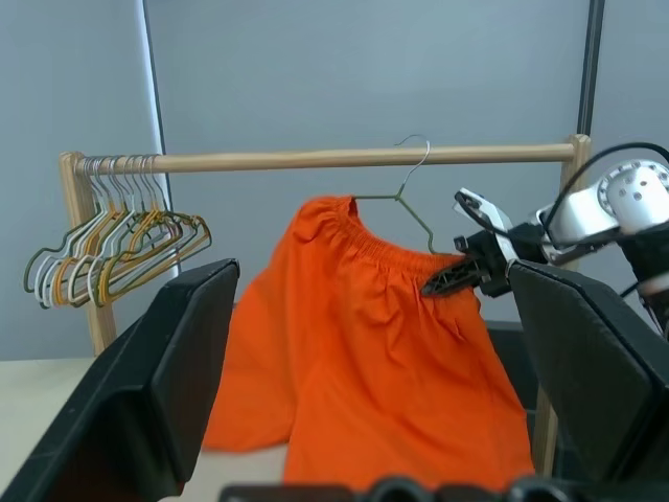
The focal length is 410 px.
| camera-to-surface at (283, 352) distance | 50.5 centimeters |
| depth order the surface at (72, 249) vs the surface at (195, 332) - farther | the surface at (72, 249) |
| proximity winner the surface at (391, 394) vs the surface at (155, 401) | the surface at (155, 401) |
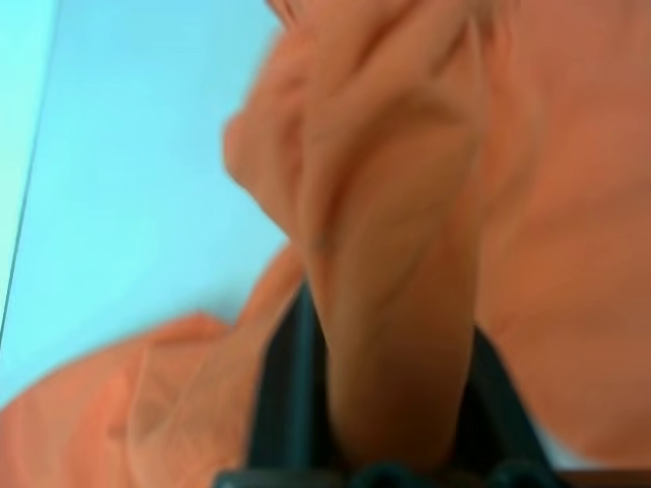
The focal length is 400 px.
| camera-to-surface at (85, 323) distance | 22.8 centimeters |
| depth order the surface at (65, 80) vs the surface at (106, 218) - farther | the surface at (65, 80) |
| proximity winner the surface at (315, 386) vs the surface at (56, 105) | the surface at (315, 386) |
